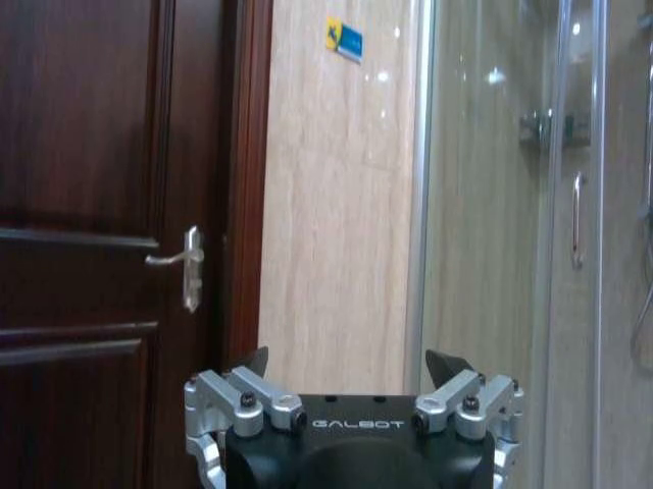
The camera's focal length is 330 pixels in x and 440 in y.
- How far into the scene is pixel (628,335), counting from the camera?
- ~123 centimeters
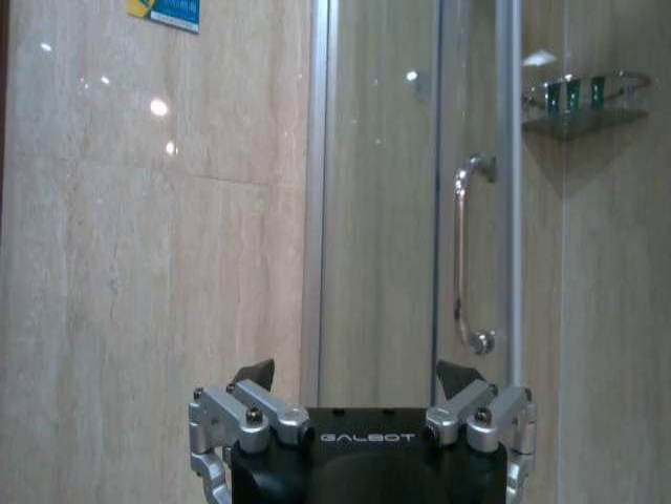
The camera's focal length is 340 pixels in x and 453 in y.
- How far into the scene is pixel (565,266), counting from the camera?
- ~105 centimeters
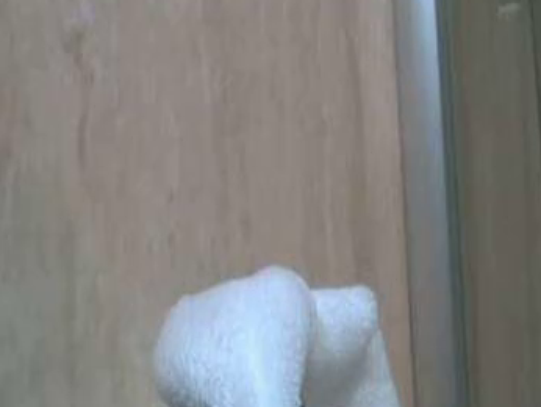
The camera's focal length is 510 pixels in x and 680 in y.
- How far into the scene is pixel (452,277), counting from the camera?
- ~50 centimeters
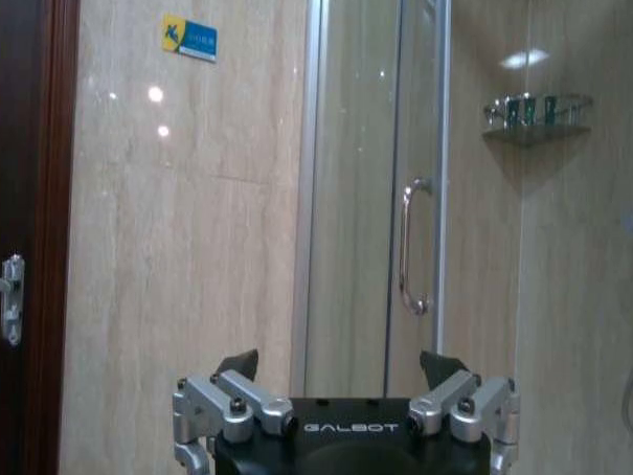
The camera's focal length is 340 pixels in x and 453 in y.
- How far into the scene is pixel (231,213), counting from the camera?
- ~83 centimeters
